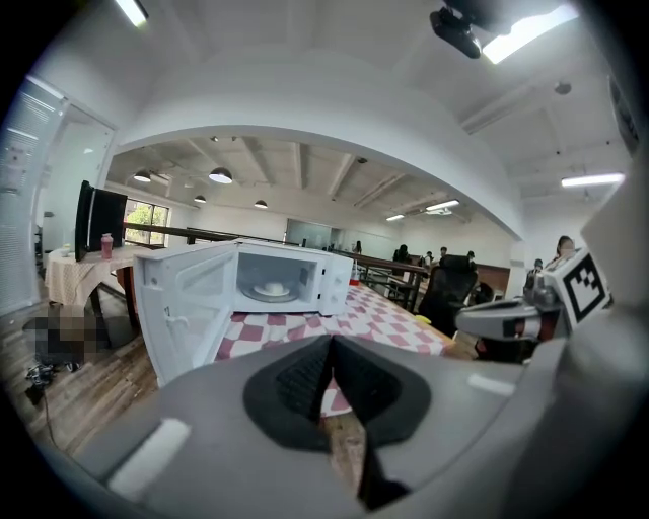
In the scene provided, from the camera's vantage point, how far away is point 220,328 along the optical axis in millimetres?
329

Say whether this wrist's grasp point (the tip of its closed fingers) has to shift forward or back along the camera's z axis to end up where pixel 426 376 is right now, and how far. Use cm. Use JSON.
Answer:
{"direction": "back", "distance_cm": 6.3}

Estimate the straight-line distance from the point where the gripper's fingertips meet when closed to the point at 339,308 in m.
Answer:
0.536

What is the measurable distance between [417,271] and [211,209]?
19.518ft

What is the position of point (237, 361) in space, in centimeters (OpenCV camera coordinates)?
(-4.7, 5.4, 6.5)

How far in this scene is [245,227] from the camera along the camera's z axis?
185.61 inches

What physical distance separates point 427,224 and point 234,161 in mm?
6850

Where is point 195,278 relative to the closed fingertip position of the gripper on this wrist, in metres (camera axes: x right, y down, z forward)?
(-0.212, -0.023, 0.084)

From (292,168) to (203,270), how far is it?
5136 millimetres

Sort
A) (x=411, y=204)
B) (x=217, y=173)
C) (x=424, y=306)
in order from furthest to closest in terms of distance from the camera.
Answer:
(x=411, y=204) > (x=217, y=173) > (x=424, y=306)

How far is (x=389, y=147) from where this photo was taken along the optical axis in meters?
1.435

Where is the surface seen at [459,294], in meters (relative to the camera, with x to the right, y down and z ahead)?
(1.291, 0.347, 1.193)

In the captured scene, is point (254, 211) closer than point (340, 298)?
No

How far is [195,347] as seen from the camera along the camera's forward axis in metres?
0.189

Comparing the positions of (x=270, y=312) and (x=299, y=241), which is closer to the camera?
(x=270, y=312)

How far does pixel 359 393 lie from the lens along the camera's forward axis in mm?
74

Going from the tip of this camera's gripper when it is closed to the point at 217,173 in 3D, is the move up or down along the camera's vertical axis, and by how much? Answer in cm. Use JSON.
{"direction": "up", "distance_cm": 170.0}

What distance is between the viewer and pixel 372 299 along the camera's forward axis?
0.959 meters

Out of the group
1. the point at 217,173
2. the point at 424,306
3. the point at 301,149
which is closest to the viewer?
the point at 424,306

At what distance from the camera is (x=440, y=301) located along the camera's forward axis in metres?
1.333

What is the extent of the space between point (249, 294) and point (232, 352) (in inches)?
10.69

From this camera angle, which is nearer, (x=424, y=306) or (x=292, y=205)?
(x=424, y=306)

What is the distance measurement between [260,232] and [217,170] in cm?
261.7

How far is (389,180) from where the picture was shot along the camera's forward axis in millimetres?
3763

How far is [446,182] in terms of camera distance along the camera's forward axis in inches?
64.38

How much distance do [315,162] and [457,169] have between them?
3577 millimetres

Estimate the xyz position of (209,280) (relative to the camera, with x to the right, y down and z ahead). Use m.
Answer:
(-0.237, 0.043, 0.264)
